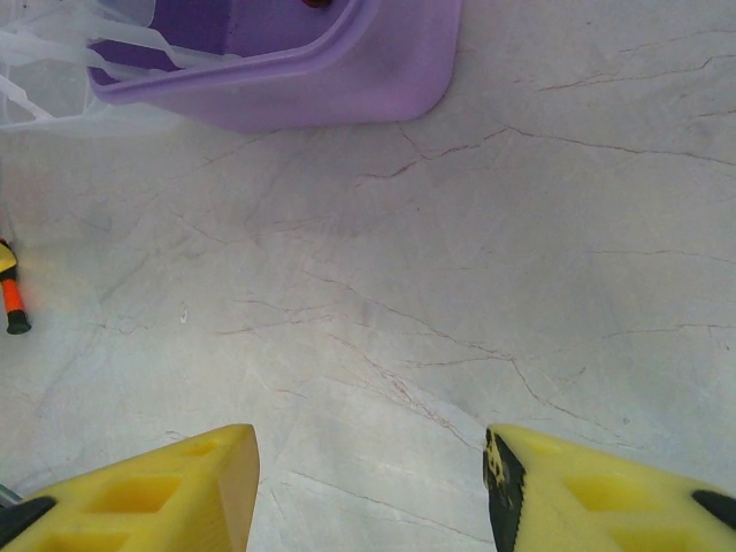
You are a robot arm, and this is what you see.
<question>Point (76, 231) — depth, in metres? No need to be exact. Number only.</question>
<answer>0.34</answer>
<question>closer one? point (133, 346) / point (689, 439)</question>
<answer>point (689, 439)</answer>
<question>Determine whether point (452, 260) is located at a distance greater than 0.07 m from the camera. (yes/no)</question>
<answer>Yes</answer>
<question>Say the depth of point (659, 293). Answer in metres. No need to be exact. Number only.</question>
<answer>0.14</answer>
